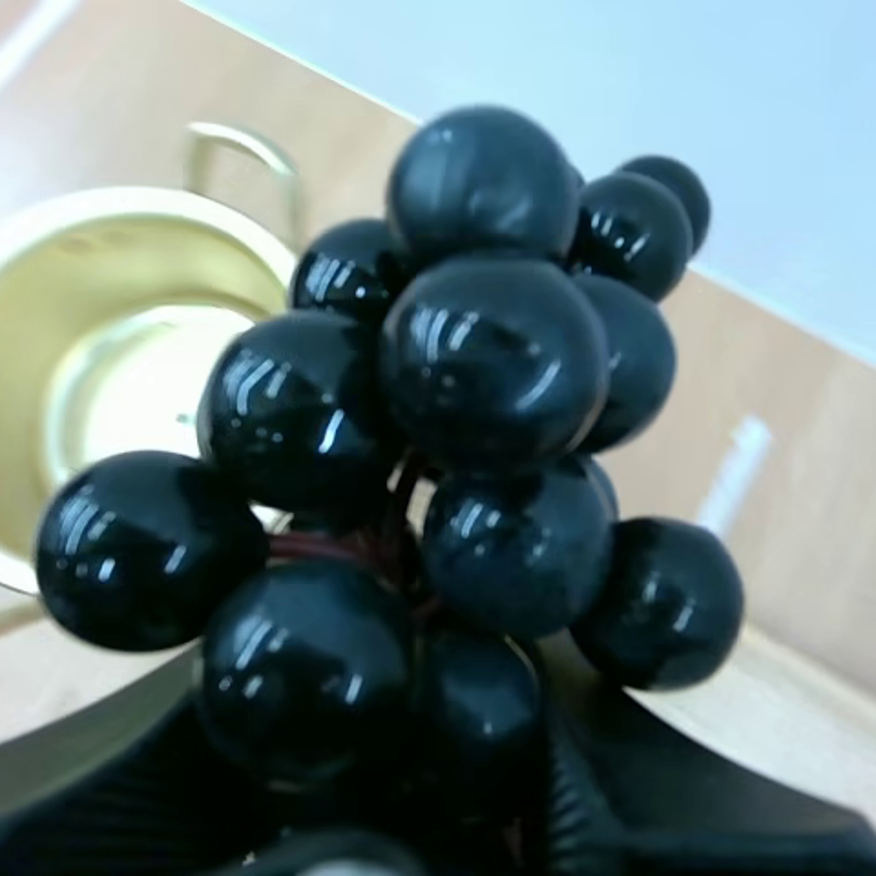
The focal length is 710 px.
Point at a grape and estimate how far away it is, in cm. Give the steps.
Pixel: (458, 440)
Opposite edges: (380, 366), (608, 366)
Size in pixels = 608 − 380 = 228 px
Physical size ≈ 2.5 cm
Depth = focal length × physical size ÷ size in pixels = 710 × 2.5 ÷ 228 = 7.8 cm
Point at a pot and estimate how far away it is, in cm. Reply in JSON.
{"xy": [19, 384], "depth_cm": 29.2}
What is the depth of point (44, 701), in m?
0.30
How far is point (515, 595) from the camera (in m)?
0.08
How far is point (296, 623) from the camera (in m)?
0.07
